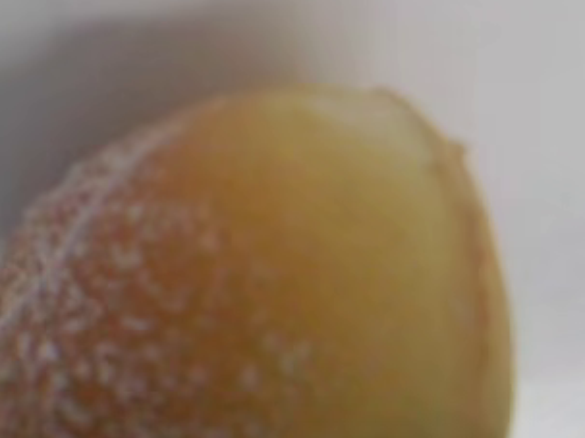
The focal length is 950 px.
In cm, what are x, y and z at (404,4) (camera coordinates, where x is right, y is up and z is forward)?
(1.2, 2.3, 10.4)

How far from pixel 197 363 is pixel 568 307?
0.254 ft

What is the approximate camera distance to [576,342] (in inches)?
5.51

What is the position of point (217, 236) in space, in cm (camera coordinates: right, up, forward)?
(-0.6, -0.1, 7.5)

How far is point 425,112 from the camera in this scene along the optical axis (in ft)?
0.370

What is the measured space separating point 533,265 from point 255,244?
2.54 inches

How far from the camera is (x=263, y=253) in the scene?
0.075m

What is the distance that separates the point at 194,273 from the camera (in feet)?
0.243

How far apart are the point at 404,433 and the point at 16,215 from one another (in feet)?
0.211

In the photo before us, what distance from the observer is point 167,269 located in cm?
7.4

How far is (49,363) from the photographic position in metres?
0.074

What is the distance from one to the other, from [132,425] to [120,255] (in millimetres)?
14

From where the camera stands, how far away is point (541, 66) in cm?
11.0

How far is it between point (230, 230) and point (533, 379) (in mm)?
82

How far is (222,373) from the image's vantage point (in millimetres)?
71

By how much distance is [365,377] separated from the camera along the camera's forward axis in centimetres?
7.5

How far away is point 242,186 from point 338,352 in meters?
0.015

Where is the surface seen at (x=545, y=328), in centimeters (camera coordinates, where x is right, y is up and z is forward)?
(3.5, -1.5, 13.8)
